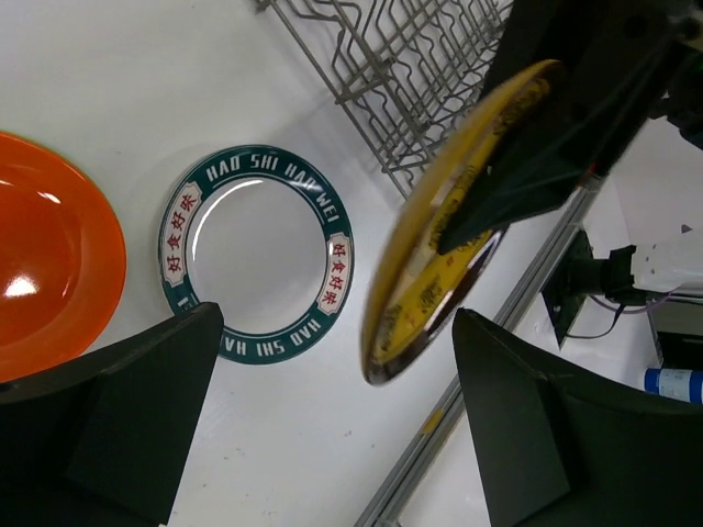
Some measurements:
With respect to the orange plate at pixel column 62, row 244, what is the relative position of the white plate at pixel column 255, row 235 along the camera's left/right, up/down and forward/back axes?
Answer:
Right 104 mm, up 12 mm, forward 89 mm.
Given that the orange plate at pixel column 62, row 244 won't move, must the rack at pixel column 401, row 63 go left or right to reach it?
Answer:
Left.
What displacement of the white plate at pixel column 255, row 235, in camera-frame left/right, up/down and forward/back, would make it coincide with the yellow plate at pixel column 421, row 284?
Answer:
Right 115 mm, down 35 mm, back 152 mm.
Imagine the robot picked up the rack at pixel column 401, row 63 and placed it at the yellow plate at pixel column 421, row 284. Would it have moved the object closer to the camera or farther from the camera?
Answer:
Closer.
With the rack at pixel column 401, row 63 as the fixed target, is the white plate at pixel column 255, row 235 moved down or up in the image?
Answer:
Up.
